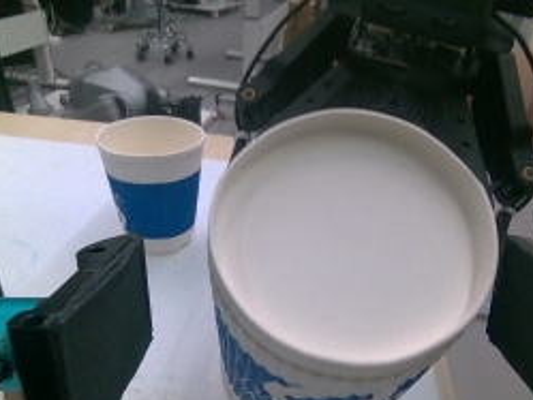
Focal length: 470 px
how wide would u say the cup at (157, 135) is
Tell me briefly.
roughly 6.4 centimeters

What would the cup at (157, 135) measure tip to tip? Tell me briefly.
Estimated 11.1 centimeters.

